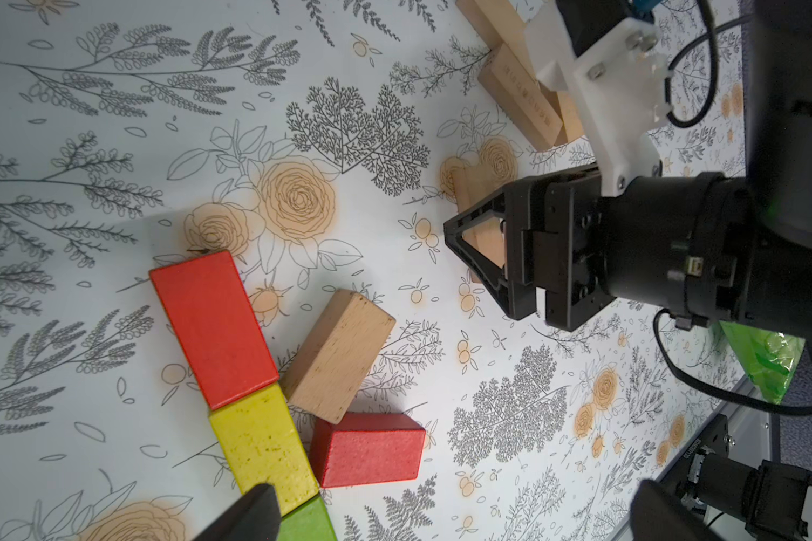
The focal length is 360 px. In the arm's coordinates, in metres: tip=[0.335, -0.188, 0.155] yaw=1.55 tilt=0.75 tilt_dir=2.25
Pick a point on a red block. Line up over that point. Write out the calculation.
Red block: pixel (213, 331)
Where the gripper would land: (325, 397)
Error right in the picture: about -0.048 m
Error up in the picture: about 0.035 m
Picture right, in the arm's axes = (cos(yaw), sin(yaw)) = (cos(1.55), sin(1.55)) = (0.021, 1.000)
Picture up, in the arm's axes = (-sin(yaw), cos(yaw)) = (-1.000, 0.021)
Move = error right * picture right + error up * picture up = -0.048 * (0.021, 1.000) + 0.035 * (-1.000, 0.021) = (-0.036, -0.047) m
Target = tip + move = (0.335, -0.188) + (-0.036, -0.047) = (0.299, -0.235) m
Length of the move = sqrt((-0.036)^2 + (-0.047)^2) = 0.059 m
Already lined up (within 0.02 m)? 0.059 >= 0.02, so no
